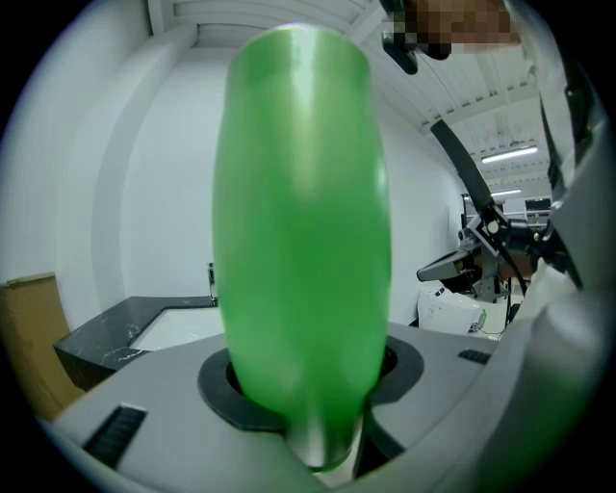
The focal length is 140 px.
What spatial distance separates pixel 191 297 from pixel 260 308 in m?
0.771

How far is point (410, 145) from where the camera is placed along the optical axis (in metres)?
1.345

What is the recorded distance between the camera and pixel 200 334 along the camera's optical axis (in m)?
0.331

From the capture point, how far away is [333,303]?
5.0 centimetres

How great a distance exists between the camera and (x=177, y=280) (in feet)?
1.747

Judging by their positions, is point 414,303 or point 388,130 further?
point 414,303

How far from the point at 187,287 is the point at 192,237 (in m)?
0.240

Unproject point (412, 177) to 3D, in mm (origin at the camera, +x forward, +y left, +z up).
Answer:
(1305, -1115, 739)

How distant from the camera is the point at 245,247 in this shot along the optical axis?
0.170 ft

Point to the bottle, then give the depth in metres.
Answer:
(302,222), 0.049 metres

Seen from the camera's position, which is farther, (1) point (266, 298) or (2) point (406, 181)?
(2) point (406, 181)

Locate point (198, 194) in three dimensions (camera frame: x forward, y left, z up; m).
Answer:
(0.566, 0.523, 0.238)

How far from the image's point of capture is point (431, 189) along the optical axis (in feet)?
5.071

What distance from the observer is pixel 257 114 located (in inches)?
1.97

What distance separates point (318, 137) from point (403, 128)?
2.210m

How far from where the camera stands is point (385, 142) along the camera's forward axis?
1.117m

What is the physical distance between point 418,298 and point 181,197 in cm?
219.4

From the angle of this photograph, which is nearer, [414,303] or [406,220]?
[406,220]
